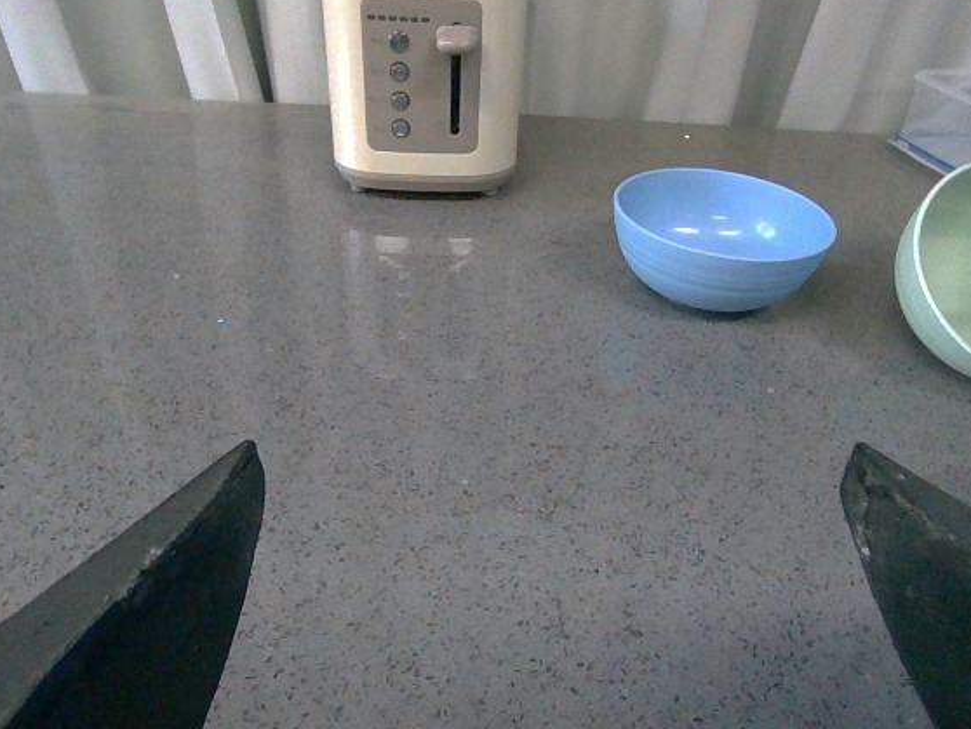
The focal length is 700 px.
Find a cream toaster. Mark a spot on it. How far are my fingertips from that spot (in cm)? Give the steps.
Where the fingertips would meet: at (542, 468), depth ≈ 10.2 cm
Cream toaster: at (425, 6), depth ≈ 47.4 cm
Forward = object depth − fingertip depth = 47.4 − 10.2 = 37.2 cm
Right of the fingertips ≈ -4.7 cm
Down from the fingertips ≈ -23.8 cm
Straight-line distance = √(forward² + right² + down²) = √(37.2² + (-4.7)² + (-23.8)²) = 44.4 cm
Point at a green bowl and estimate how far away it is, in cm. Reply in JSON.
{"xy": [966, 258], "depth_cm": 44.2}
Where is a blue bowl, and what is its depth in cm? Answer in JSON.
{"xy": [712, 260], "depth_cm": 37.9}
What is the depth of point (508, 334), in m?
0.405
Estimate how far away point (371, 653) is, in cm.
23.7
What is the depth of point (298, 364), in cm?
37.4
